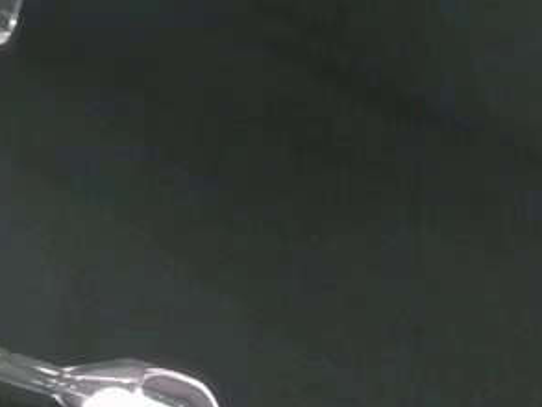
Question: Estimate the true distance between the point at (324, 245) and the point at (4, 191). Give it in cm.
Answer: 17

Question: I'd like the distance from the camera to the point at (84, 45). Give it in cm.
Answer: 56

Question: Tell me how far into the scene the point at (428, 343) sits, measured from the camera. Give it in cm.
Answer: 57

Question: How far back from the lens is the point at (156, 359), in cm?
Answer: 48

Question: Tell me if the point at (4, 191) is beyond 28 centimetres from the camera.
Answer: yes

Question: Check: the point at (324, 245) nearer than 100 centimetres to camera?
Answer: yes

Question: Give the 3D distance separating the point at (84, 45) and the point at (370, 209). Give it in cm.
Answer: 17

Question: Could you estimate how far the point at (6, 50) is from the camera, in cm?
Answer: 53

